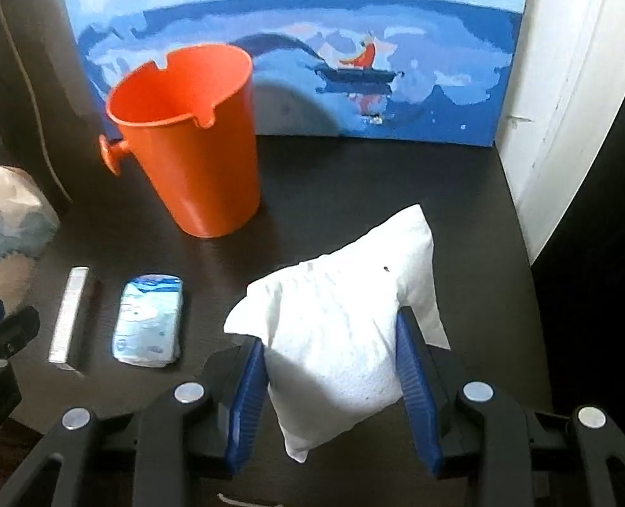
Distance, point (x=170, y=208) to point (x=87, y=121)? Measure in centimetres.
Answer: approx. 31.0 cm
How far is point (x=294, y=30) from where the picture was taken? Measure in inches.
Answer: approx. 13.3 in
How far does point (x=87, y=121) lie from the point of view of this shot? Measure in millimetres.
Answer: approx. 497 mm
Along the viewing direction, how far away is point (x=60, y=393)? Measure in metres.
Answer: approx. 0.275 m
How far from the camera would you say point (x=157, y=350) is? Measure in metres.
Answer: approx. 0.287 m
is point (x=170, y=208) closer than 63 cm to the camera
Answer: yes
